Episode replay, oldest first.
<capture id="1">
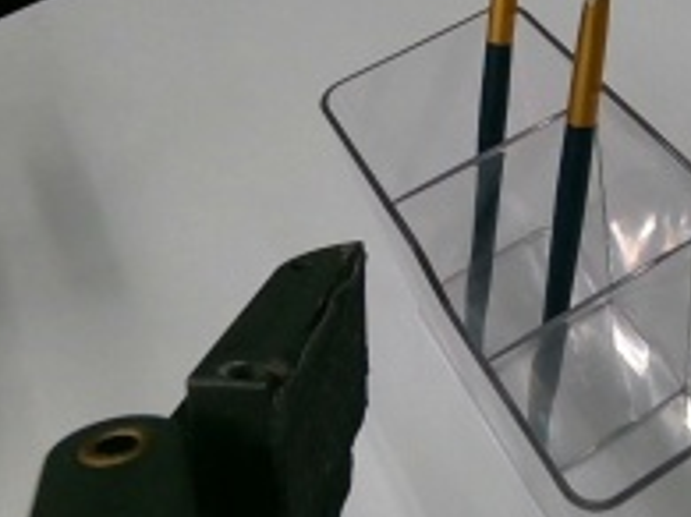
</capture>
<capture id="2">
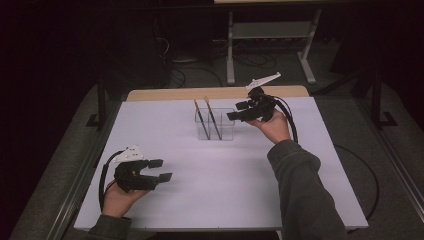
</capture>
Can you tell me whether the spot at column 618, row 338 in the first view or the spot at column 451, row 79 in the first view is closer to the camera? The spot at column 618, row 338 in the first view
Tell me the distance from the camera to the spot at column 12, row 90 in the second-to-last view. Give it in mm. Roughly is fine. 462 millimeters
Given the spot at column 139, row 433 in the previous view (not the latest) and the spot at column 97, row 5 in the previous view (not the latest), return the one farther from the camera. The spot at column 97, row 5 in the previous view (not the latest)
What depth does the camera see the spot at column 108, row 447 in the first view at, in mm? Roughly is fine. 73 millimeters
